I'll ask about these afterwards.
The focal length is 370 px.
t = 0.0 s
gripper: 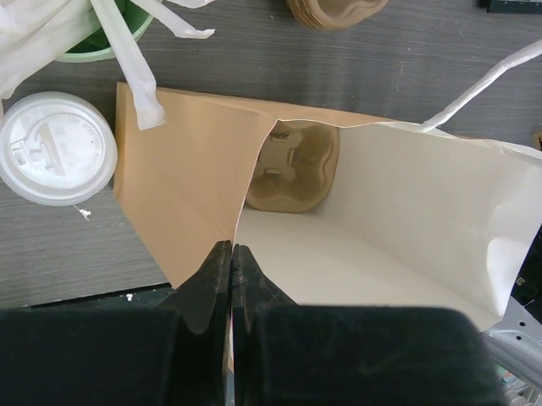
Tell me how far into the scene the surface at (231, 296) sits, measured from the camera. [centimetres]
9.0

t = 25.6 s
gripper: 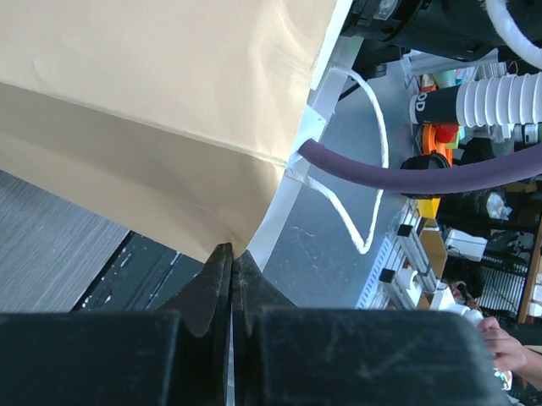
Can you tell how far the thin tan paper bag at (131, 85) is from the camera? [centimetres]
10.7

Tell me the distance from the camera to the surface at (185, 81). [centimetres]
10.5

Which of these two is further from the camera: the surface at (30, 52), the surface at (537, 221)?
surface at (537, 221)

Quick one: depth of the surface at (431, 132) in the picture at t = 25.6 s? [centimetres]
83.5

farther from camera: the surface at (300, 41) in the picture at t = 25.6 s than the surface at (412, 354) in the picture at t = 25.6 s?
yep

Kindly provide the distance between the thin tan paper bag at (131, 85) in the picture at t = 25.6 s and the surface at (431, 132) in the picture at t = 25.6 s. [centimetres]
83.4

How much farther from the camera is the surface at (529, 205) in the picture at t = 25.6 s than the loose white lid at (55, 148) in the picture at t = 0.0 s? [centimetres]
287.9

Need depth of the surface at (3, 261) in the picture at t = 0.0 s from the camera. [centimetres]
33.4

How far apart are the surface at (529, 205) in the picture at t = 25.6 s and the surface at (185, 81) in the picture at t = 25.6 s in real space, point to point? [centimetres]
372.7

